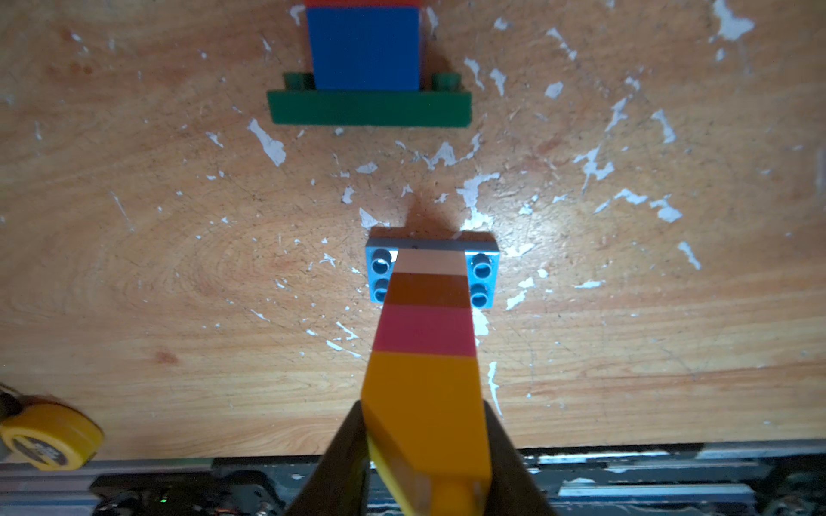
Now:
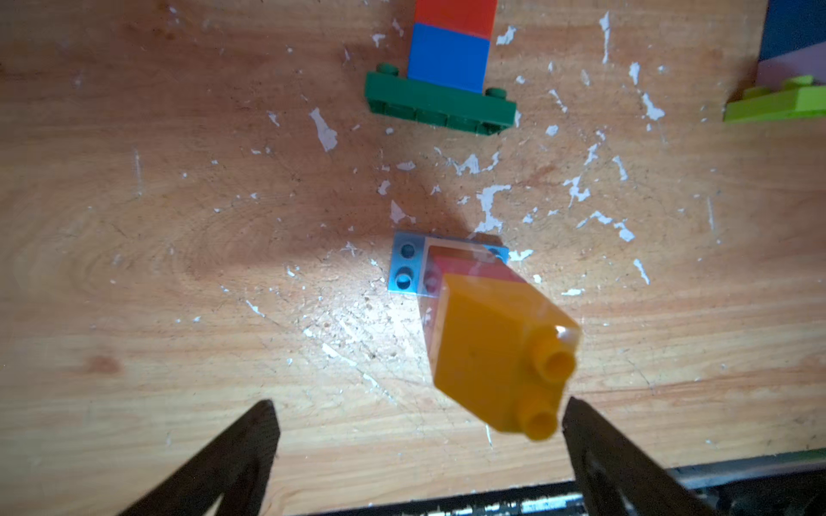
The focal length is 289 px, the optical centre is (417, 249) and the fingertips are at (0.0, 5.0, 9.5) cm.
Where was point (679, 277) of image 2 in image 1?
[750, 258]
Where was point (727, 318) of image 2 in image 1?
[819, 302]
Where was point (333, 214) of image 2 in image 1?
[303, 229]
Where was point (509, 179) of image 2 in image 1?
[497, 166]
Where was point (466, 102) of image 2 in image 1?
[397, 107]
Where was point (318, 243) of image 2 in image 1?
[297, 257]
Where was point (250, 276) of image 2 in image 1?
[247, 290]
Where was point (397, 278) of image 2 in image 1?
[376, 290]
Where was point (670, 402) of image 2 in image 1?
[718, 387]
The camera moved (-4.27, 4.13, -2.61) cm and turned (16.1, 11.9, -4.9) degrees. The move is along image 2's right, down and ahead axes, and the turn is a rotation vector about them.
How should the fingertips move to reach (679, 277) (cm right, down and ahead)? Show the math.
Same point in image 1: (750, 258)
Lens distortion: small
Corrected for the turn = (750, 258) rotated by (-16.1, -11.9, 4.9) degrees = (645, 356)
Parallax in y = 356 - 277 = 79 px
Pixels from centre = 356 - 249 = 107 px
Depth = (focal length * move down - pixels from centre * move ahead) / parallax = (289 * 4.13 - 107 * (-2.61)) / 79 = (1193.57 - (-279.27)) / 79 = 1472.84 / 79 = 18.6 cm
Right of the camera = (x - centre x) * depth / focal length = (679 - 417) * 18.6 / 289 = 16.9 cm
Down from the camera = (y - centre y) * depth / focal length = (277 - 249) * 18.6 / 289 = 1.8 cm
From the fingertips = (right, down, depth) - fingertips = (16.9, 1.8, 18.6) - (0.0, 5.0, 9.5) = (16.9, -3.2, 9.1) cm
Between the fingers? no
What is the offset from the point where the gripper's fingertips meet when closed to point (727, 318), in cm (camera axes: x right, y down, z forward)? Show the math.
Same point in image 1: (819, 302)
Lens distortion: small
Corrected for the turn = (819, 302) rotated by (-16.1, -11.9, 4.9) degrees = (700, 399)
Parallax in y = 399 - 318 = 81 px
Pixels from centre = 399 - 249 = 150 px
Depth = (focal length * move down - pixels from centre * move ahead) / parallax = (289 * 4.13 - 150 * (-2.61)) / 81 = (1193.57 - (-391.5)) / 81 = 1585.07 / 81 = 19.6 cm
Right of the camera: about 21.1 cm
Down from the camera: about 4.4 cm
From the fingertips = (right, down, depth) - fingertips = (21.1, 4.4, 19.6) - (0.0, 5.0, 9.5) = (21.1, -0.6, 10.1) cm
Between the fingers? no
